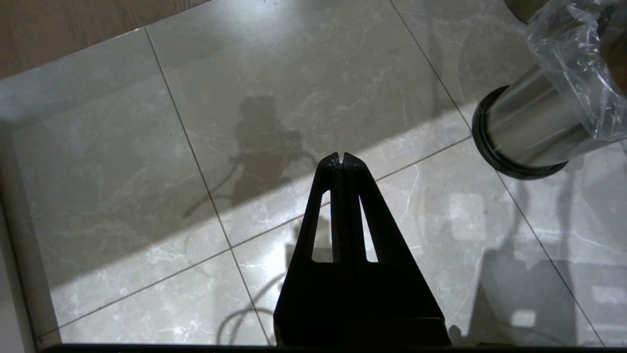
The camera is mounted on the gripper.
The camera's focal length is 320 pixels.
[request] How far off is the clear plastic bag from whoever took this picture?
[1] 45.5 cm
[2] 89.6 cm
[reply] 1
